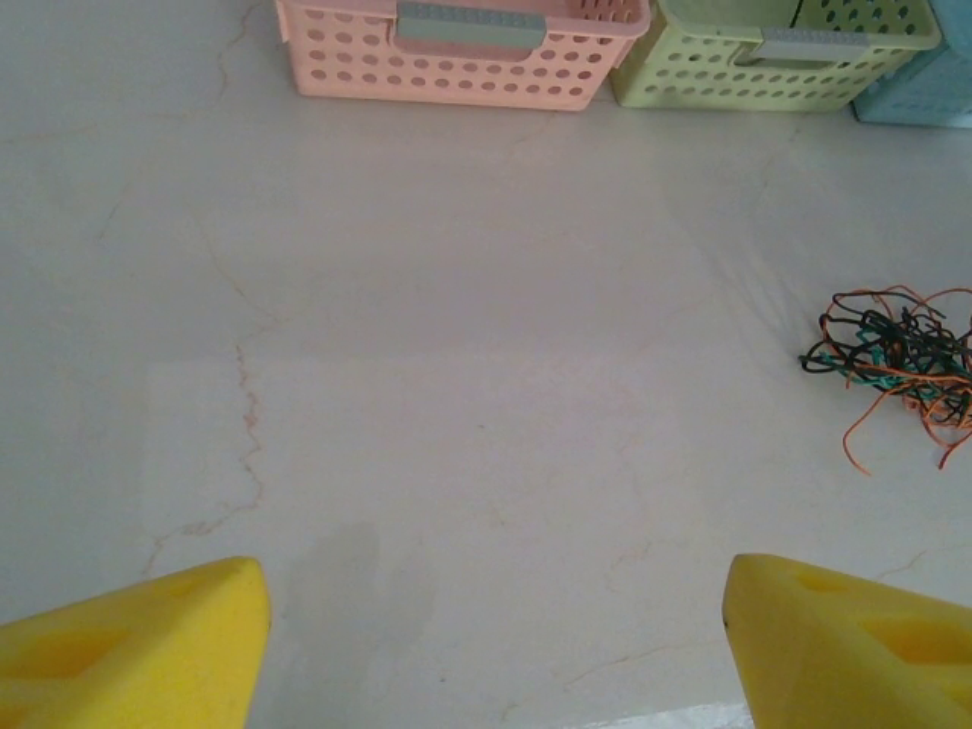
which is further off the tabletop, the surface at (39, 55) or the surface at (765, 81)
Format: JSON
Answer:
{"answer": "surface at (765, 81)"}
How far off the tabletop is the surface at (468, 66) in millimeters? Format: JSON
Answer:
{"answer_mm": 49}
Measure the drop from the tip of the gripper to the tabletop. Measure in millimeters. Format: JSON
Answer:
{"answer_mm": 228}
